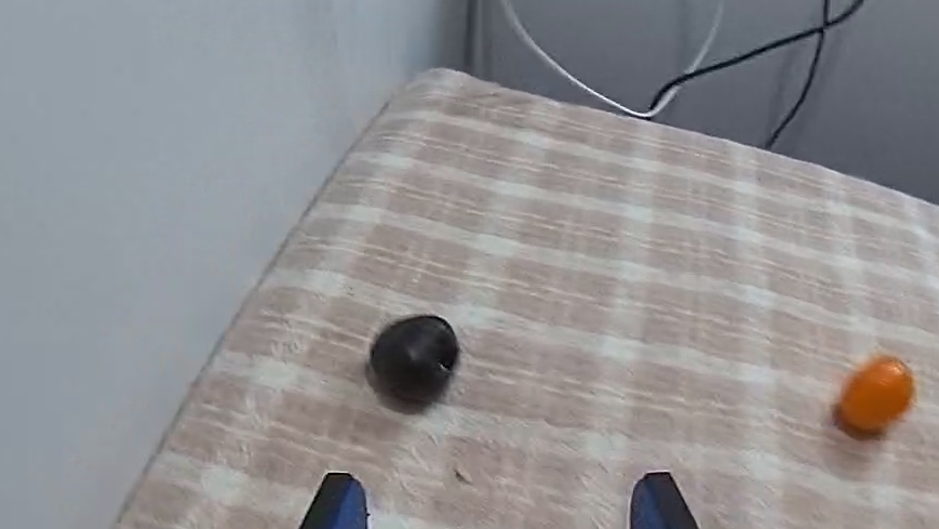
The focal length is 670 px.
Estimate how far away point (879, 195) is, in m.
0.301
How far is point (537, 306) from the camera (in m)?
0.223
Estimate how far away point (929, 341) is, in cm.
23.2
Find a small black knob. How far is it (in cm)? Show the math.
Pixel: (413, 357)
Edges: (394, 399), (431, 315)
Size in pixels = √((431 − 394)² + (399 − 315)²) = 92 px
True size ≈ 2.6 cm
Depth = focal length × true size / size in pixels = 670 × 2.6 / 92 = 18.9 cm
